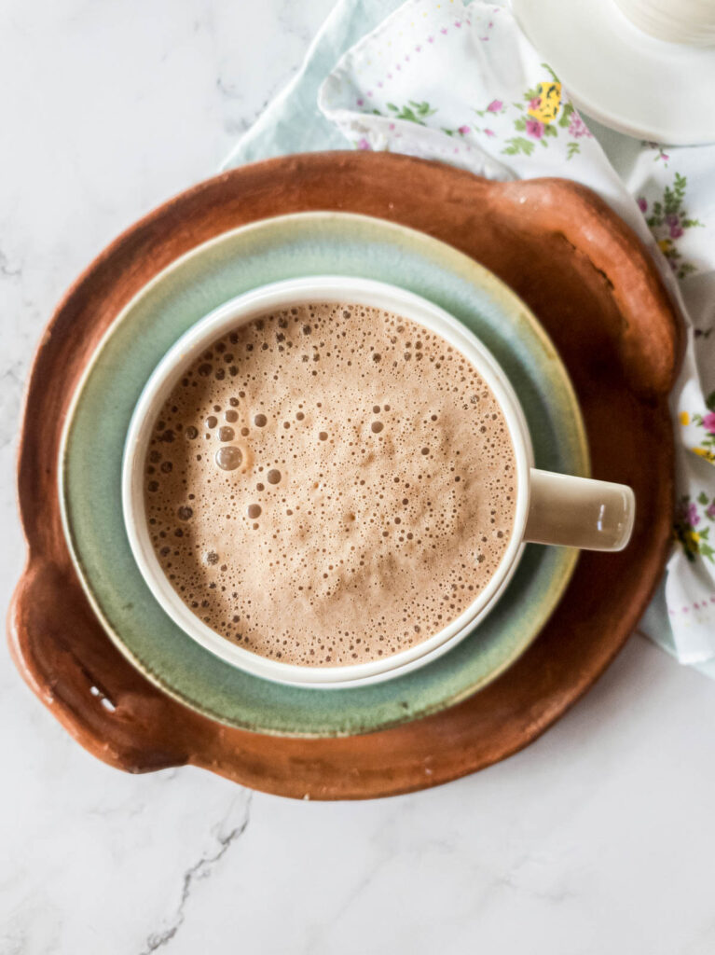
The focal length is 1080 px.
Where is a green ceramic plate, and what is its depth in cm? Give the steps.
Position in the image: (129, 380)
Edges: (213, 716), (392, 228)
Apparent size = √((392 - 213)² + (716 - 228)²) = 520 px
Real size ≈ 14.9 cm
Depth = focal length · real size / apparent size = 1080 · 14.9 / 520 = 30.9 cm
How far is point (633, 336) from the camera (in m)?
0.314
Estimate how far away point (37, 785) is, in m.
0.382
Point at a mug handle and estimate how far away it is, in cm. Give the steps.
Position in the image: (579, 512)
Edges: (529, 505), (633, 520)
Apparent size = √((633 - 529)² + (520 - 505)²) = 105 px
Real size ≈ 2.7 cm
Depth = focal length · real size / apparent size = 1080 · 2.7 / 105 = 27.8 cm
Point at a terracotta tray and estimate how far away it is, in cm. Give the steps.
Position in the image: (610, 396)
Edges: (71, 730), (639, 243)
Apparent size = √((639 - 71)² + (730 - 243)²) = 748 px
Real size ≈ 22.2 cm
Depth = focal length · real size / apparent size = 1080 · 22.2 / 748 = 32.1 cm
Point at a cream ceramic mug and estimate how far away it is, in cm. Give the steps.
Position in the image: (534, 486)
Edges: (130, 436), (630, 524)
Apparent size = √((630 - 130)² + (524 - 436)²) = 508 px
Real size ≈ 13.5 cm
Depth = focal length · real size / apparent size = 1080 · 13.5 / 508 = 28.7 cm
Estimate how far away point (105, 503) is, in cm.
31.3
